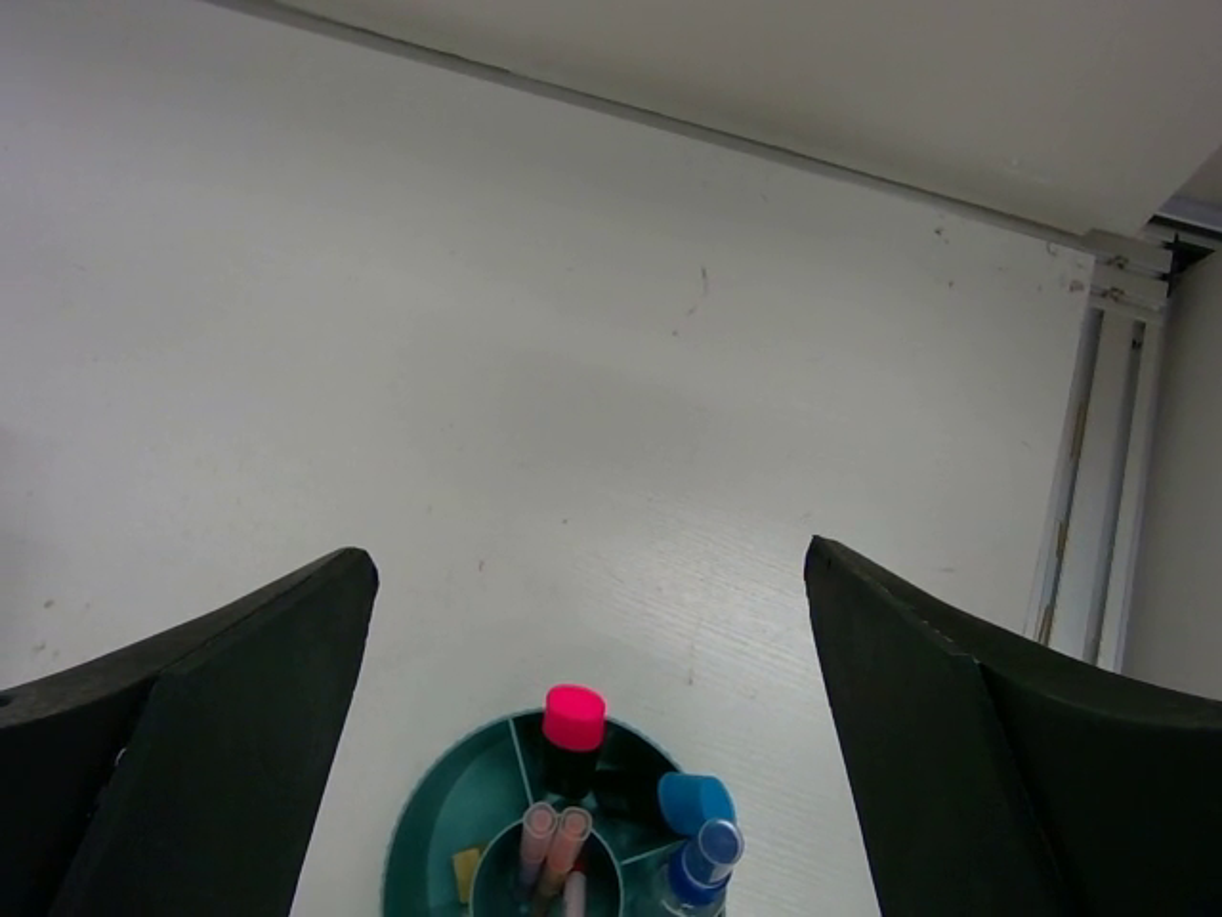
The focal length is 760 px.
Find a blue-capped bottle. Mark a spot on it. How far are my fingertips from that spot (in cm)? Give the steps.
Where the fingertips would meet: pixel (588, 561), depth ~ 14.9 cm
Blue-capped bottle: pixel (694, 877), depth ~ 28.8 cm
Forward = object depth - fingertip depth = 28.8 - 14.9 = 13.9 cm
Right of the fingertips ~ 3.6 cm
Down from the fingertips ~ 14.0 cm
Straight-line distance = sqrt(forward**2 + right**2 + down**2) = sqrt(13.9**2 + 3.6**2 + 14.0**2) = 20.1 cm
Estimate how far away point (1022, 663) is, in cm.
8.4
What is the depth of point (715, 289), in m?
0.539
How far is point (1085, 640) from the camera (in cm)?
46.2
